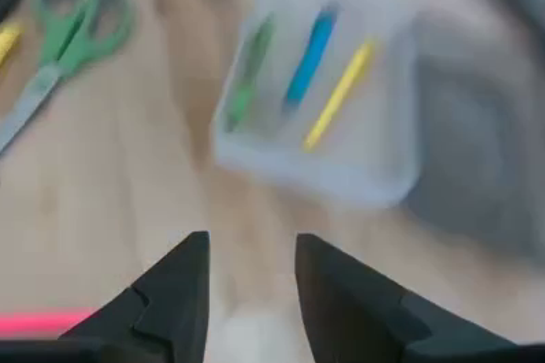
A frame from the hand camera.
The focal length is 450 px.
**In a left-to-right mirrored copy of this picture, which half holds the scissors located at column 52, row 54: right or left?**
Right.

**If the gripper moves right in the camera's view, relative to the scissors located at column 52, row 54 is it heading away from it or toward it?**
Away from it.

